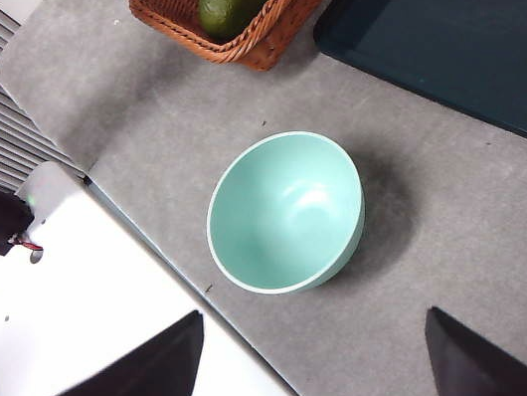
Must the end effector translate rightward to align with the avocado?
no
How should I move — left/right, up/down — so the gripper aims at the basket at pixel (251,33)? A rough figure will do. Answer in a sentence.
For a straight-on approach to the basket, shift the end effector 0.05 metres left and 0.08 metres up.
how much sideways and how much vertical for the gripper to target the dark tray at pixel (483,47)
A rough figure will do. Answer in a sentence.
The alignment correction needed for the dark tray in the end effector's frame is 0.13 metres right and 0.07 metres up.
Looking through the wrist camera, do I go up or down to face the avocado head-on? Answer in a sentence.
For pointing at the avocado, the required shift in the wrist image is up.
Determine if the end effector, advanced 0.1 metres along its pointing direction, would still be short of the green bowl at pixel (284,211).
yes
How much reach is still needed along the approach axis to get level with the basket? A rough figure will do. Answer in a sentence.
The approach-axis offset between the TCP and the basket is 0.30 metres.
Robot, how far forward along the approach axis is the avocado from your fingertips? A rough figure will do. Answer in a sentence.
The avocado lies ahead of the gripper tips, along the gripper axis, by 0.36 metres.
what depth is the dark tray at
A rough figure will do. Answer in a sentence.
The camera sees the dark tray at a depth of 0.35 metres.
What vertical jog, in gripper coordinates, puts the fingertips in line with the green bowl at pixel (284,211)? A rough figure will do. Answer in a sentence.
The TCP, moving up or down in gripper coordinates to center on the green bowl at pixel (284,211), needs to go 0.06 metres down.
